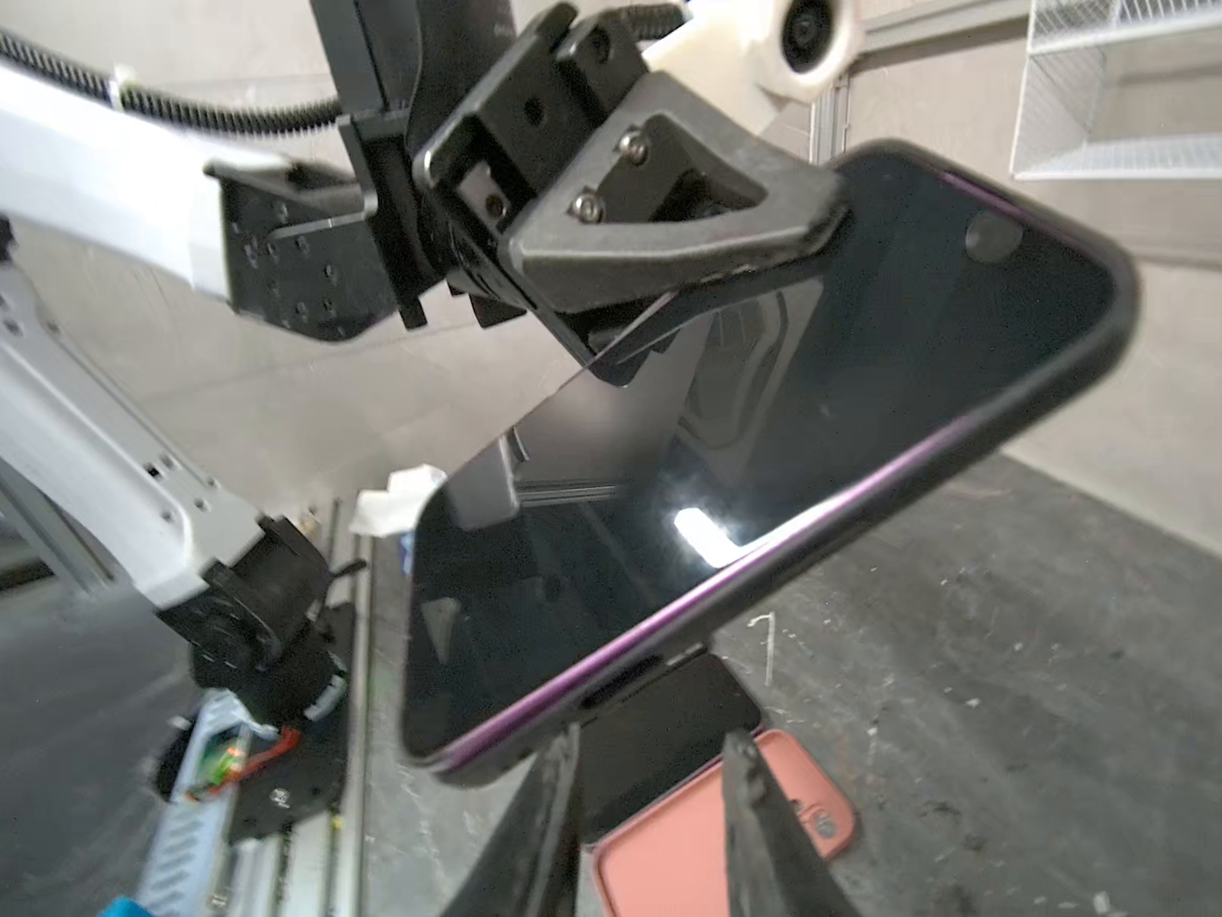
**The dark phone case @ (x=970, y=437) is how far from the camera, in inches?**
2.9 inches

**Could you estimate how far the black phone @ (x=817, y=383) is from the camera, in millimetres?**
94 millimetres

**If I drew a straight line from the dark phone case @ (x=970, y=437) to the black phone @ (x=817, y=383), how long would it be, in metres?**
0.027 metres

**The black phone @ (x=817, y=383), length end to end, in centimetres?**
15.2 centimetres

